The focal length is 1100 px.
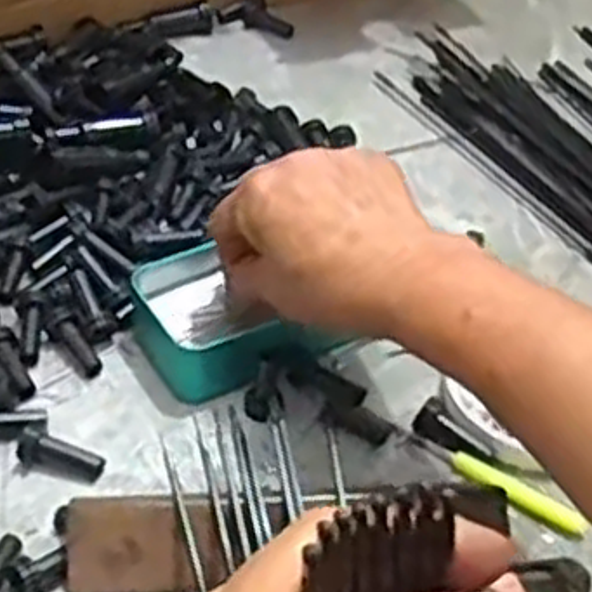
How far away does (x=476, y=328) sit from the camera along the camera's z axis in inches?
15.72

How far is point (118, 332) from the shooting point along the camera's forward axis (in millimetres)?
557

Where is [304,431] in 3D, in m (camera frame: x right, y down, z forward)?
(0.004, 0.064, 0.525)

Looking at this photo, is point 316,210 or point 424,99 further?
point 424,99

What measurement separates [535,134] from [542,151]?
0.063ft

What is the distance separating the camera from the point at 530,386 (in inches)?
15.08

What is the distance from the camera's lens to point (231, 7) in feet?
2.720

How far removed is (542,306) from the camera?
1.321ft

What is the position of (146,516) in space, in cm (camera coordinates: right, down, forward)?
(-6.0, 8.9, 44.3)

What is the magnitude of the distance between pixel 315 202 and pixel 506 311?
0.348ft

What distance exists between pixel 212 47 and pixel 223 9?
0.203 ft

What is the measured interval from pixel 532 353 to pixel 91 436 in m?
0.218

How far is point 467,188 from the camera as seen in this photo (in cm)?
67.8

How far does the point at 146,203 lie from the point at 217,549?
23.7cm

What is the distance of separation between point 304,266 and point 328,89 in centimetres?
32.7

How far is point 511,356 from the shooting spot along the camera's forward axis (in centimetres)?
38.7

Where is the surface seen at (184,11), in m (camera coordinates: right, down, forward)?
(-0.081, -0.207, 0.788)

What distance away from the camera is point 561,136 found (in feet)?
2.373

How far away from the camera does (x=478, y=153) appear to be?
2.304 feet
